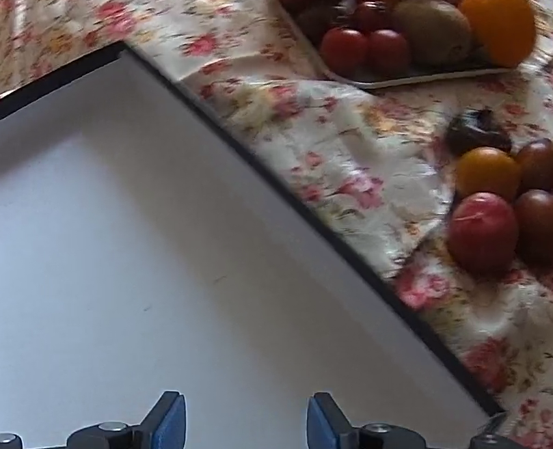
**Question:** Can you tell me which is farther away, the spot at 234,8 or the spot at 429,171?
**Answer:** The spot at 234,8.

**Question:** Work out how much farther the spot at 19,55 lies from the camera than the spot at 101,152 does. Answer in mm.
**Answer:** About 107 millimeters.

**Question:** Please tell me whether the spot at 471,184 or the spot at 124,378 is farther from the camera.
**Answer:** The spot at 471,184.

